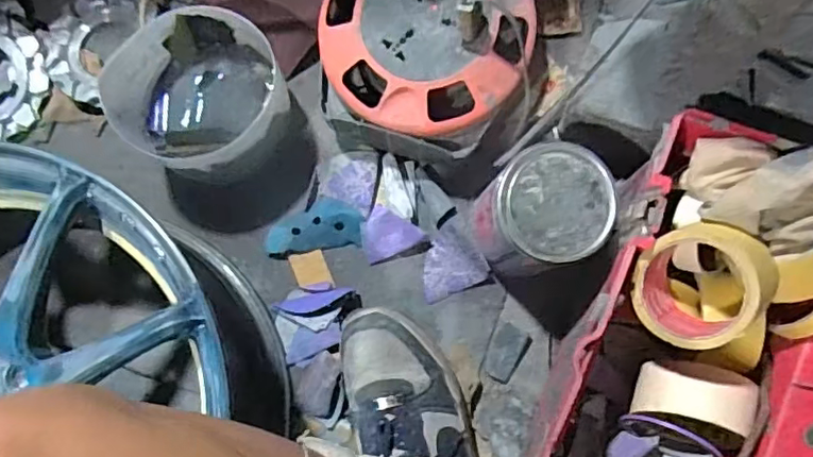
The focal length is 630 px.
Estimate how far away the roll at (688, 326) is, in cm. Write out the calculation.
Endpoints: (632, 286), (777, 286)
Actual size ≈ 11.8 cm
Size in the image = 777 - 632 = 145 px
Distance = focal length · actual size / size in the image = 630 · 11.8 / 145 = 51.3 cm
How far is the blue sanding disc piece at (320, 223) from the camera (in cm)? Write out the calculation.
Endpoints: (266, 234), (364, 217)
Actual size ≈ 10.4 cm
Size in the image = √((364 - 266)² + (234 - 217)²) = 99 px
Distance = focal length · actual size / size in the image = 630 · 10.4 / 99 = 66.2 cm
